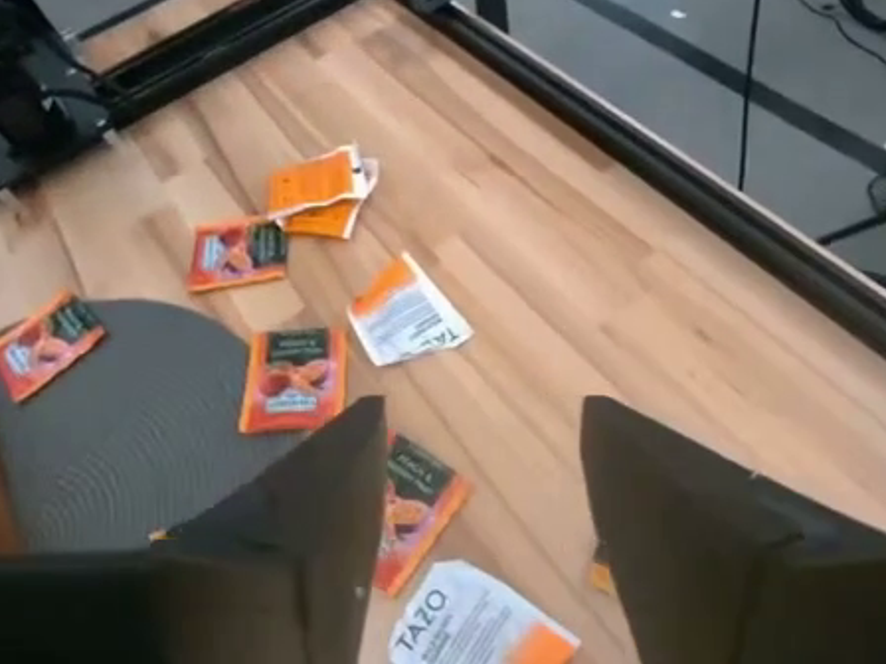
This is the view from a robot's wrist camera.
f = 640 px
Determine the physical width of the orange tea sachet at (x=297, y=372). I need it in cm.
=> approx. 6.5 centimetres
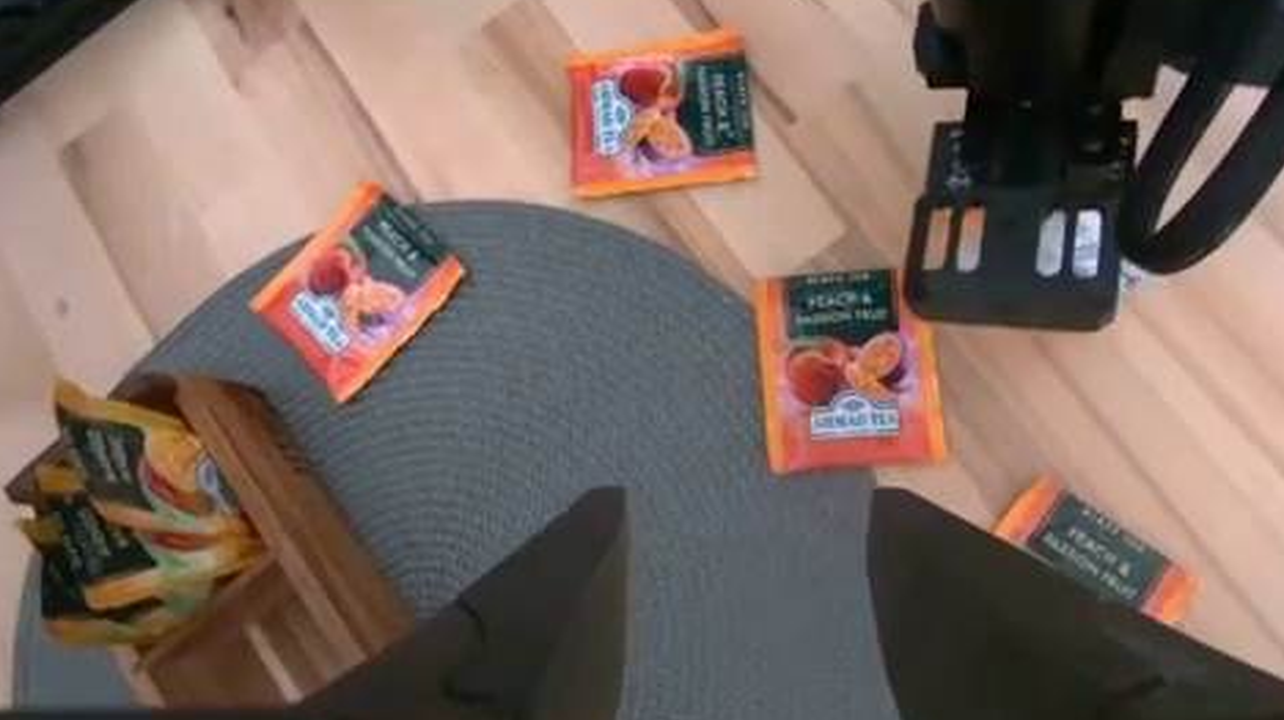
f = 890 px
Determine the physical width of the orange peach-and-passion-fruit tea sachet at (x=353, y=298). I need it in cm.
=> approx. 7.5 centimetres
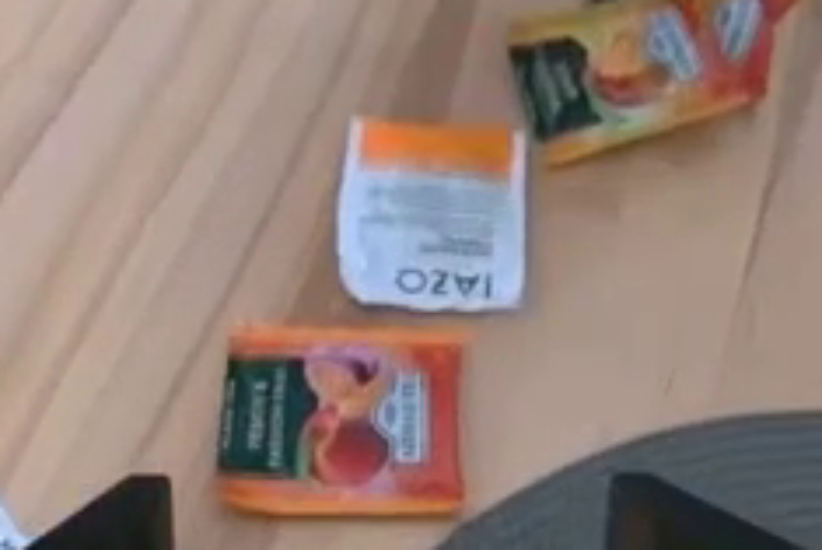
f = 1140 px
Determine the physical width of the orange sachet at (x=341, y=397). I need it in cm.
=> approx. 7.4 centimetres
